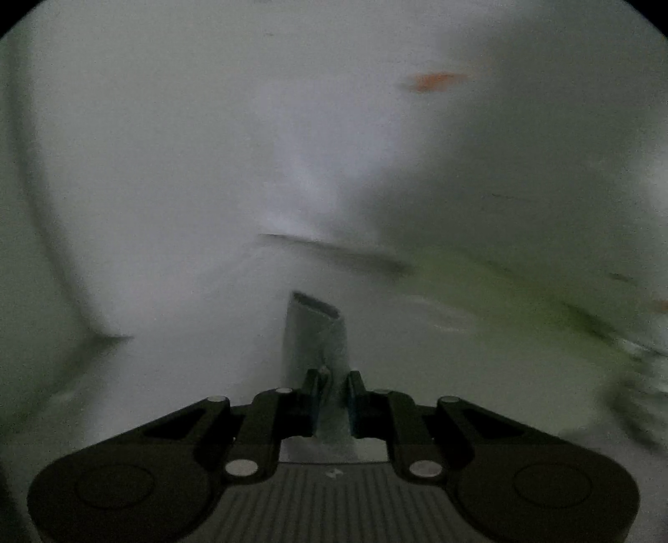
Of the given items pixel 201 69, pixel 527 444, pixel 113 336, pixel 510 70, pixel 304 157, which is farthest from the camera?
pixel 304 157

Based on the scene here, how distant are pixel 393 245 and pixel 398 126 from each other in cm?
19.7

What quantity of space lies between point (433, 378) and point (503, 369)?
0.100m

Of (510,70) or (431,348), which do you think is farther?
(431,348)

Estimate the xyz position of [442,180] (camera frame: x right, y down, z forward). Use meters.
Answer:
(0.148, -0.160, 0.377)

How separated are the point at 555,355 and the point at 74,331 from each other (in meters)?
0.689

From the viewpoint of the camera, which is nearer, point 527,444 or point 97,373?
point 527,444

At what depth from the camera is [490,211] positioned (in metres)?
0.367

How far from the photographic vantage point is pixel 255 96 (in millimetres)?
373

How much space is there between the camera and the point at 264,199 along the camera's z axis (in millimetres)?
525

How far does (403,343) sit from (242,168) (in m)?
0.357

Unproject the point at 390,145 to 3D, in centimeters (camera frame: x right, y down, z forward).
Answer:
(8.0, -21.0, 38.2)

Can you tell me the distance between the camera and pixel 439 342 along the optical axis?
1.250ft

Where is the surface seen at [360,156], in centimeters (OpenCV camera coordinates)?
(4.1, -20.8, 41.8)

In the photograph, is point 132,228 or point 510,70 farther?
point 132,228

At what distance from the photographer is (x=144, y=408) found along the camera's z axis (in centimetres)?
28.6

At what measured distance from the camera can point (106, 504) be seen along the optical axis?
3.7 centimetres

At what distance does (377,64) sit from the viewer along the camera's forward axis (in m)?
0.308

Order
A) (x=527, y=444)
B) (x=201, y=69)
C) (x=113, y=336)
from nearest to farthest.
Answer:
(x=527, y=444) → (x=201, y=69) → (x=113, y=336)

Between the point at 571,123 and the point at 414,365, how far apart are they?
34.9cm

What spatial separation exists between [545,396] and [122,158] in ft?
1.902

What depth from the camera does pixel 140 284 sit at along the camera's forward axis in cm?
35.9

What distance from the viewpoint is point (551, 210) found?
310 millimetres
